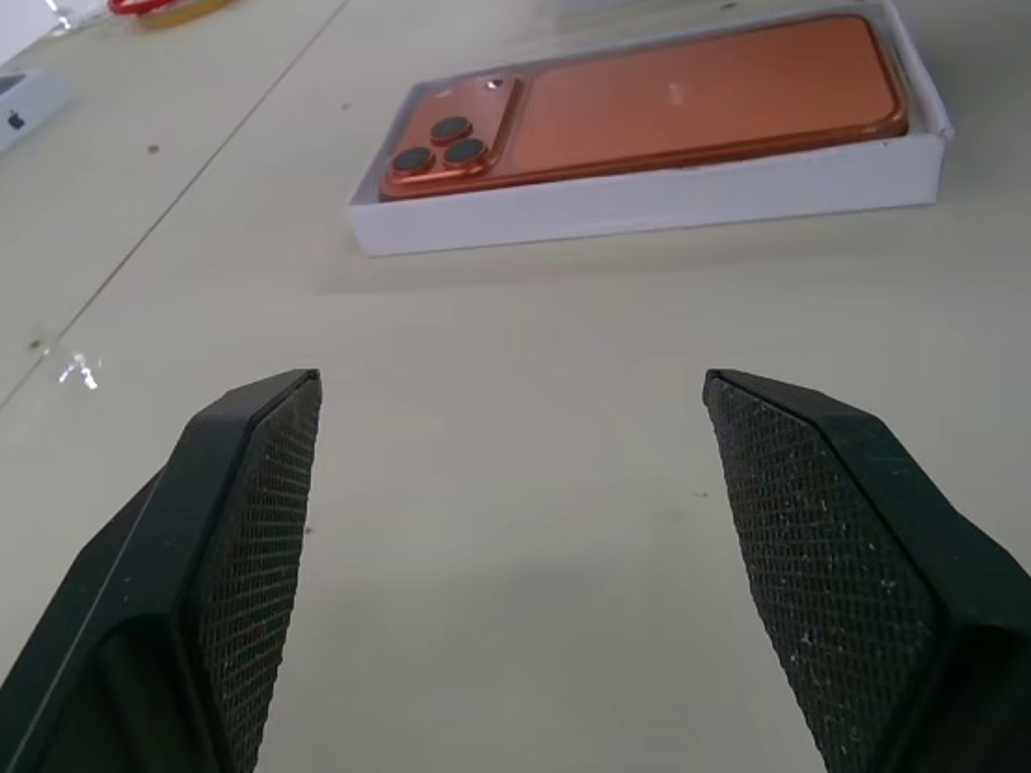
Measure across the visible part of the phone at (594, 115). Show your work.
Physical span: about 15.6 cm
Edges: (397, 145), (894, 71)
Span in the image = sqrt((894 - 397)^2 + (145 - 71)^2) = 502 px
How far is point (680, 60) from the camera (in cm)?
25.3
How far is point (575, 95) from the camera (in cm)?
25.8
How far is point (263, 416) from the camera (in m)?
0.081
